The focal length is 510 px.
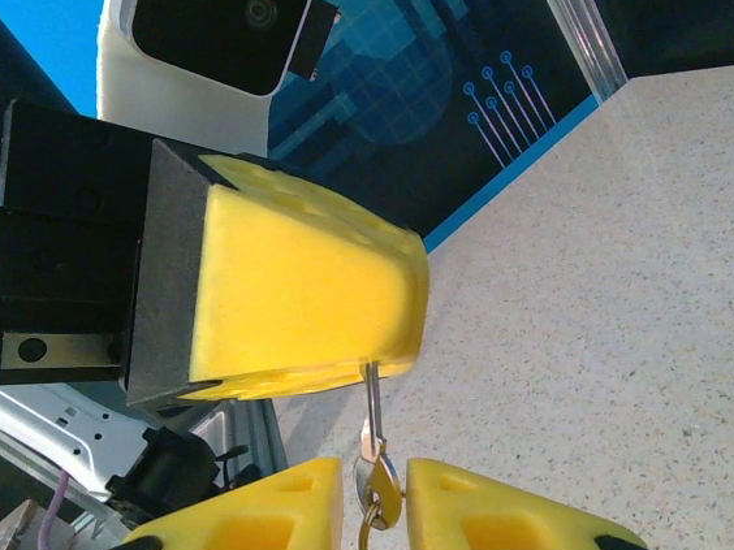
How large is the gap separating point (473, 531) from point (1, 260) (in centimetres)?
11.2

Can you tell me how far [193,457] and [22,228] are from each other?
1.260ft

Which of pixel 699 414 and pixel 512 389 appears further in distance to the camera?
pixel 512 389

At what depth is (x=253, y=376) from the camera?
8.7 centimetres

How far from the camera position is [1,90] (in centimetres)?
16.4

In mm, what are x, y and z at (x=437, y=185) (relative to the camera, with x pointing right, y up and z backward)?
(112, 141, -811)

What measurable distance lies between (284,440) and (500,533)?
57.1cm

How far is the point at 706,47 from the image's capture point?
65.8 centimetres

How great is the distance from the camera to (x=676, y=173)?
52.5 centimetres

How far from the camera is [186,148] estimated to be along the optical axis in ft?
0.370

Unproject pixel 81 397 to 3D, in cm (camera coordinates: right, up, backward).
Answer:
(-23.9, -10.3, -42.0)

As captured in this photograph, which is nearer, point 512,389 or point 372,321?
point 372,321

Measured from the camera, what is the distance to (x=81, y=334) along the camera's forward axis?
5.04 inches

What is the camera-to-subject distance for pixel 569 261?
527mm

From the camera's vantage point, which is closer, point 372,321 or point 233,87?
point 372,321

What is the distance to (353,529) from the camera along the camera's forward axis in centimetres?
42.8

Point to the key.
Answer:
[372,392]

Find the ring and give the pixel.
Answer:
[380, 549]
